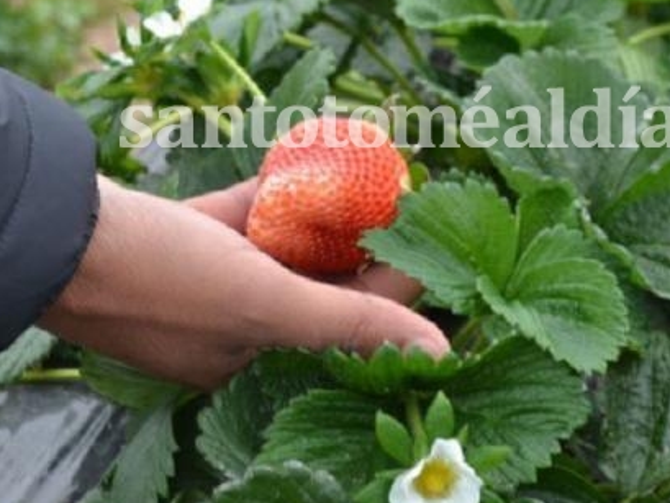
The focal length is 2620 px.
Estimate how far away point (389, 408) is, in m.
0.856
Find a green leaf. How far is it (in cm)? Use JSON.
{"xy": [644, 187], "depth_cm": 91.4}
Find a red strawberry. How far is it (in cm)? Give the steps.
Pixel: (326, 194)
Edges: (274, 256), (380, 128)
Size in the image = √((380 - 274)² + (256 - 128)²) = 166 px
Real size ≈ 5.7 cm
Depth = focal length · real size / size in the image = 2620 · 5.7 / 166 = 90.0 cm
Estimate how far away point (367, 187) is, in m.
0.901
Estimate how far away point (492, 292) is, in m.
0.865
